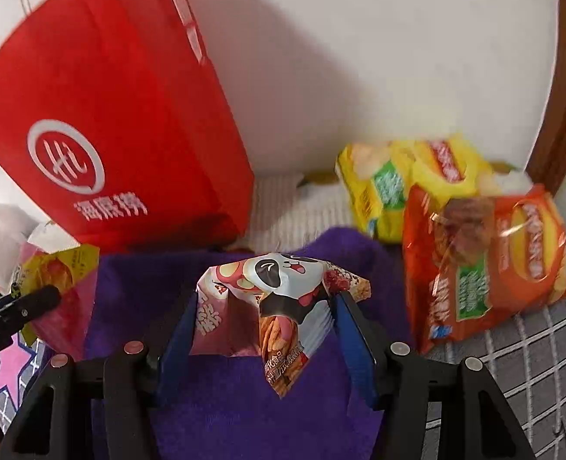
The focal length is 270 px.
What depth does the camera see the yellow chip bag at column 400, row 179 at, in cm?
20.9 centimeters
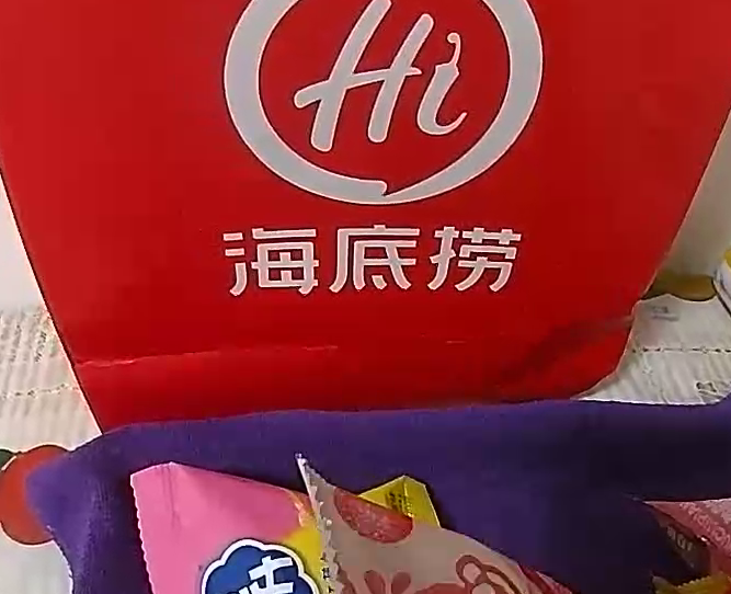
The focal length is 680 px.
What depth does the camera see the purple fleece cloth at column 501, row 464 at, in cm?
23.7 centimeters
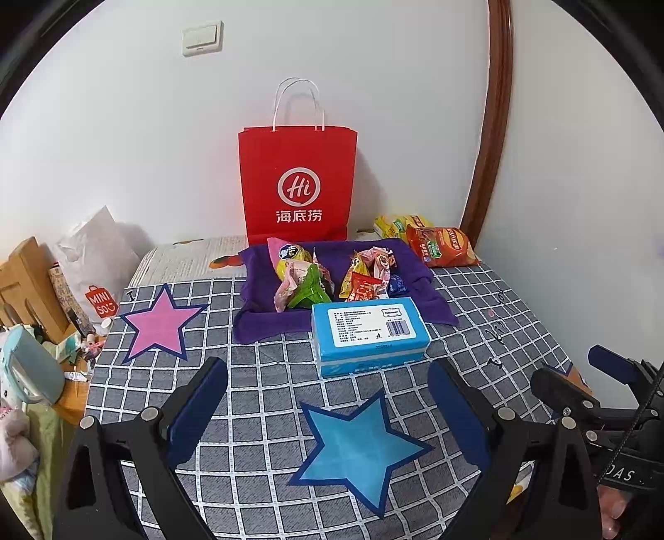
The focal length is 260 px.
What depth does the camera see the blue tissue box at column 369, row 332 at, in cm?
32.9 centimeters
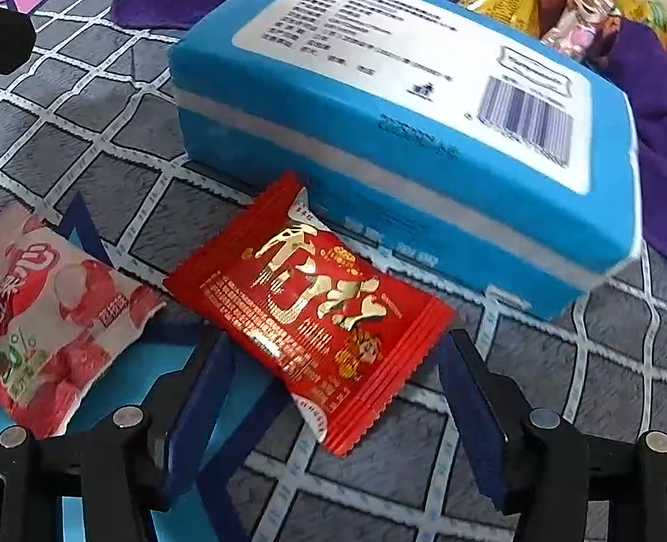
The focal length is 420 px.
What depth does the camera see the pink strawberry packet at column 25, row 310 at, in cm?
9.7 centimeters
